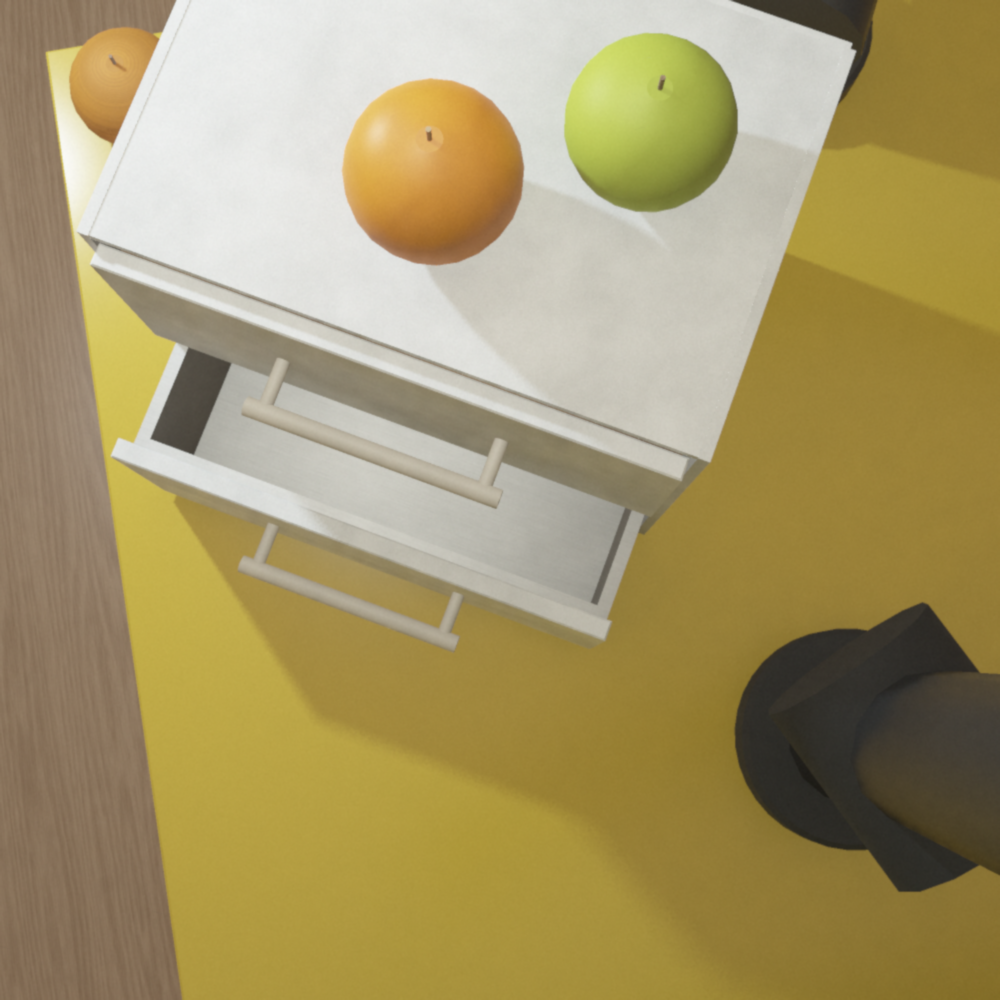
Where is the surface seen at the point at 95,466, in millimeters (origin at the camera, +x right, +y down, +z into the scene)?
(-476, -39, 1587)

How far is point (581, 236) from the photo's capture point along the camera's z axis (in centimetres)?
65.8

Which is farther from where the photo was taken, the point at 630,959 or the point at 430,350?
the point at 630,959

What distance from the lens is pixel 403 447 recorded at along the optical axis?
925mm

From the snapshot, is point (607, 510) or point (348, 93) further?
point (607, 510)

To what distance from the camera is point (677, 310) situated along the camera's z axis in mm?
653

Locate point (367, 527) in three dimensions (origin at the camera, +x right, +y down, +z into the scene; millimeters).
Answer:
(-80, 17, 812)

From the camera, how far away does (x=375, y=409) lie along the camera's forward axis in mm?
765

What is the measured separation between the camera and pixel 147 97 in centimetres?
66.7

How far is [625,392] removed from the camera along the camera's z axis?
647mm

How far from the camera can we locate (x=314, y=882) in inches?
35.09

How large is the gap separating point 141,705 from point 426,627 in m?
0.216

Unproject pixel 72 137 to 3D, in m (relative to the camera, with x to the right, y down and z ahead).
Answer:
(-0.307, -0.260, 0.966)

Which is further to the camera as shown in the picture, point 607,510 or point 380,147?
point 607,510

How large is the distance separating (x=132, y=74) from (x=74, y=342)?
764 millimetres

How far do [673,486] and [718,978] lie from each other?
390mm

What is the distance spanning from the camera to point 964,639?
91.6 cm

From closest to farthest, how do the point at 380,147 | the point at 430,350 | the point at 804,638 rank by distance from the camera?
the point at 380,147 → the point at 430,350 → the point at 804,638

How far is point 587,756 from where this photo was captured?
904 millimetres

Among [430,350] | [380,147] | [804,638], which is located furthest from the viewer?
[804,638]

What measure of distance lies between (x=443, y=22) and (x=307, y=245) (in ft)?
0.438

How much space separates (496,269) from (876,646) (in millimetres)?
287

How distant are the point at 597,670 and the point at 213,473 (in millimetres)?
294
